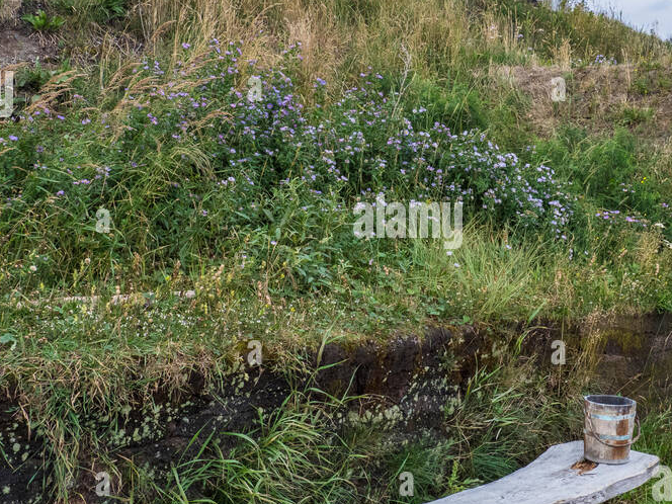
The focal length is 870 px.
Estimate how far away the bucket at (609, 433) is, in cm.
423.4
